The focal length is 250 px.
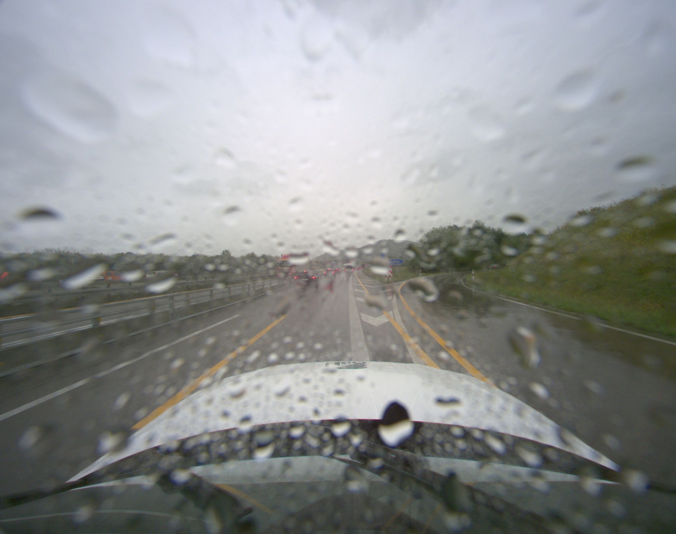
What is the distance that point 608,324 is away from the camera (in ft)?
23.5

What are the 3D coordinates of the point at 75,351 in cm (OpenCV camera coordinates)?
(-519, 164, 491)

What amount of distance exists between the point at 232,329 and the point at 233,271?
2.28 m

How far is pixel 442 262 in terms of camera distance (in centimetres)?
5854

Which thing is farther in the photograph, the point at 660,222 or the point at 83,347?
the point at 660,222

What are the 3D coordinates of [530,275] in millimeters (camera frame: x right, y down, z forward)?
(14349, 771, 19295)

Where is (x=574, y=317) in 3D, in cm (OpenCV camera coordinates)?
(663, 148, 722)

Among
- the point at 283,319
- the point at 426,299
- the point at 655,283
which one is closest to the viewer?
the point at 283,319

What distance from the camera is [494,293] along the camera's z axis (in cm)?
1426

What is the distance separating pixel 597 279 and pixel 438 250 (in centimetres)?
5189

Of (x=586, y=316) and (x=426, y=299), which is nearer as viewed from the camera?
(x=586, y=316)

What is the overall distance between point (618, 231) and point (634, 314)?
14.1 meters

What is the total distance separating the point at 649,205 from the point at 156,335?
26.7 m

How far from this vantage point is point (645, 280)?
32.7 feet

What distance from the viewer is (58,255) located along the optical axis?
41.9 m

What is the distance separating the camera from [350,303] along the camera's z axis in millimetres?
11029

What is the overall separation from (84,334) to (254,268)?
8103 mm

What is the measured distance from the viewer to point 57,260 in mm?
40347

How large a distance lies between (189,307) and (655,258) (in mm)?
18452

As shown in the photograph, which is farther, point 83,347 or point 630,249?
point 630,249

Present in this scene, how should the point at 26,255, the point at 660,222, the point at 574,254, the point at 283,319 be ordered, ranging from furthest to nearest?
the point at 26,255 → the point at 574,254 → the point at 660,222 → the point at 283,319

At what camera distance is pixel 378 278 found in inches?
1127

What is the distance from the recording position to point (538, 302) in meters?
10.2
